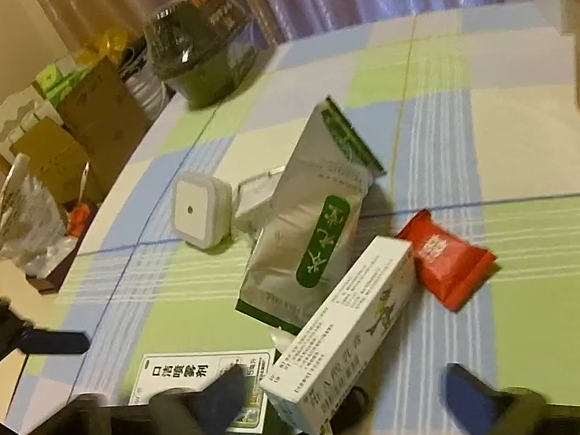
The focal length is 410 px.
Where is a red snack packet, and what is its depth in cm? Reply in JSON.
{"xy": [445, 266], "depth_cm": 26.2}
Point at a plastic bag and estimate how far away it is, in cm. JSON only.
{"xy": [31, 217], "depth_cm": 94.4}
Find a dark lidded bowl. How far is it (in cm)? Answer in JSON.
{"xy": [194, 48], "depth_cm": 48.9}
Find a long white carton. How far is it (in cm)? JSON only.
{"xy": [347, 325], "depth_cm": 21.5}
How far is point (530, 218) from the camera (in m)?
0.281
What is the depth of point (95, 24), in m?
1.346
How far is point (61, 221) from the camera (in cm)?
100.3
